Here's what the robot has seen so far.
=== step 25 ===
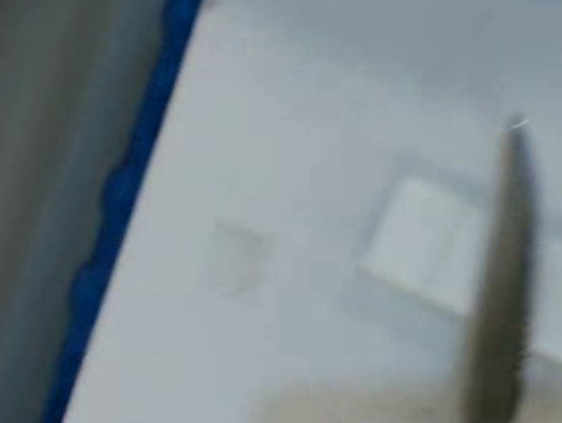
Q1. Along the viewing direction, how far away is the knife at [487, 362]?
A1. 0.340 metres

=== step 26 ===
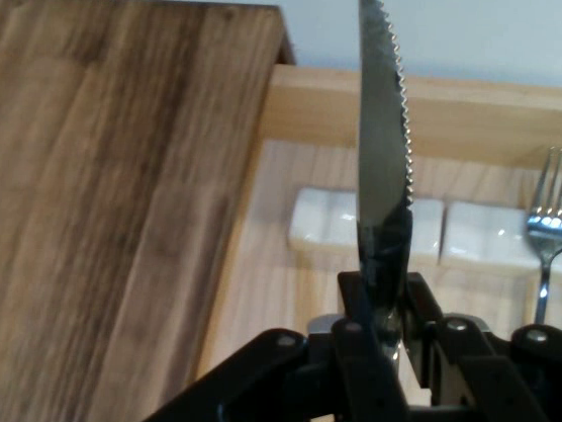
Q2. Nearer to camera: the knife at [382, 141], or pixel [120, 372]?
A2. the knife at [382, 141]

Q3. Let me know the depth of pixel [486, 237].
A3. 0.412 metres

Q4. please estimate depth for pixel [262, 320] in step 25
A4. 0.366 metres

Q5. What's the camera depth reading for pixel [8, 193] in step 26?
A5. 0.390 metres

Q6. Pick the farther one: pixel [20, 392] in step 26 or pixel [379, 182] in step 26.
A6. pixel [20, 392] in step 26

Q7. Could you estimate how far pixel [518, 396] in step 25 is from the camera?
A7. 0.336 metres

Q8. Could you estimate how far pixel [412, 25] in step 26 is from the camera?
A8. 0.521 metres

